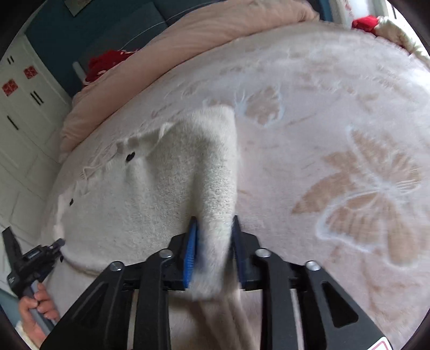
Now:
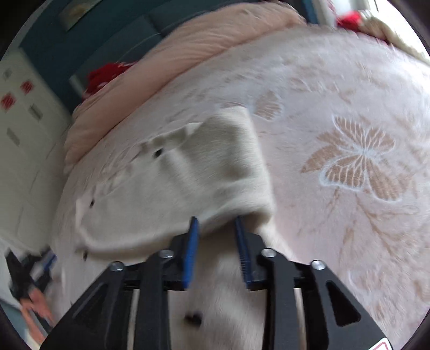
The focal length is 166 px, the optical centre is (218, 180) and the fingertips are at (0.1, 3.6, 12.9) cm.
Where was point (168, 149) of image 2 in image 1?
[139, 154]
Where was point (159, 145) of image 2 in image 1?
[133, 147]
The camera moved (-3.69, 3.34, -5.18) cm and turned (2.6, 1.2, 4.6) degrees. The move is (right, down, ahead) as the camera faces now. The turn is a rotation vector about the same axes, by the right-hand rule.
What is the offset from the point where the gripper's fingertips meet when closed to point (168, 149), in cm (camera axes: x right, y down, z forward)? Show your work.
Match in image 1: (139, 154)
Lens distortion: too large to triangulate
Depth ≈ 27.0 cm
Right of the camera ≈ -8.4 cm
Down from the camera ≈ -5.3 cm
Offset = (right, down, depth) - fingertips = (-8.4, -5.3, 27.0) - (0.1, 3.6, 12.9) = (-8.5, -8.9, 14.1) cm
Would closing now pinch that exact spot? no
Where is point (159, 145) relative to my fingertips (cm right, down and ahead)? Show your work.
Match in image 1: (133, 147)
Lens distortion: too large to triangulate
Depth ≈ 29.7 cm
Right of the camera ≈ -11.2 cm
Down from the camera ≈ -6.6 cm
Offset = (right, down, depth) - fingertips = (-11.2, -6.6, 29.7) - (0.1, 3.6, 12.9) = (-11.3, -10.2, 16.8) cm
Would closing now pinch that exact spot? no
